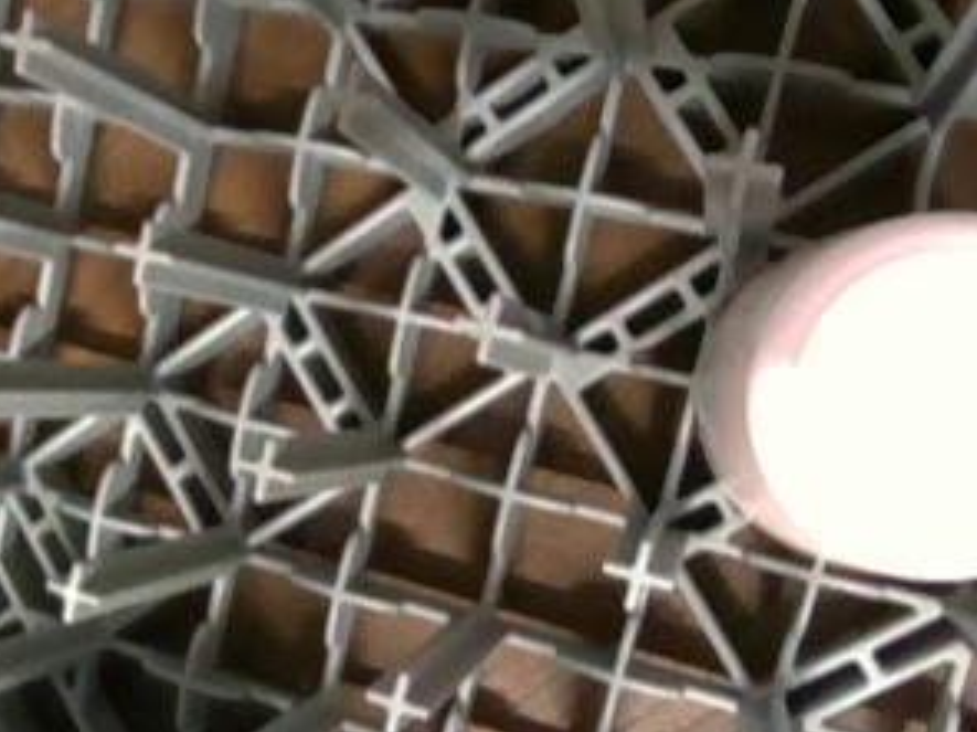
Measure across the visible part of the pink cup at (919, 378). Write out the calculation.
True size ~ 5.8 cm
Edge pixels: (881, 227), (969, 577)
Apparent size = sqrt((969 - 881)**2 + (577 - 227)**2) = 361 px
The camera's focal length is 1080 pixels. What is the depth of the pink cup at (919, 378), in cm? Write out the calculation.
Distance = focal length * true size / apparent size = 1080 * 5.8 / 361 = 17.4 cm
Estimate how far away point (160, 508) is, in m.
0.316
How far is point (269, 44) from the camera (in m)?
0.300
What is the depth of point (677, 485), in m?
0.267
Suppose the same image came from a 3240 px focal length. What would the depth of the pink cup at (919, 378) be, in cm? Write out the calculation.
Distance = focal length * true size / apparent size = 3240 * 5.8 / 361 = 52.1 cm
